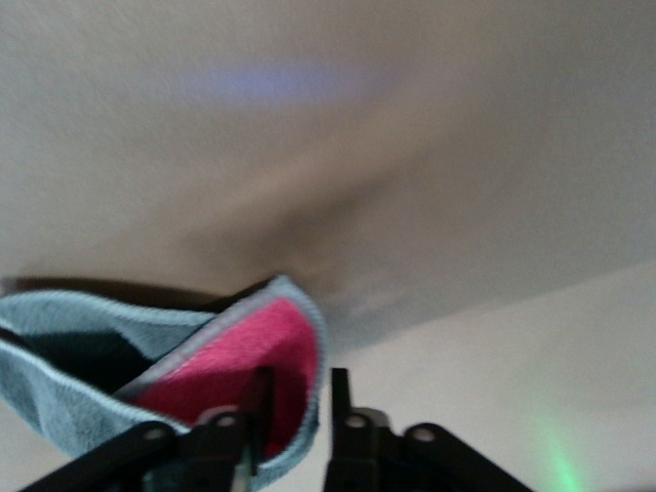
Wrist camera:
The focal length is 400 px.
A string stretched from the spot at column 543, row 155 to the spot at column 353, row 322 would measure 95 mm.
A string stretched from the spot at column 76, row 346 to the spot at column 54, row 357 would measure 13 mm.
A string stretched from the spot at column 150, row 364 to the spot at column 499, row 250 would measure 142 mm.
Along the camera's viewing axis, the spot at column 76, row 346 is 159 mm out.
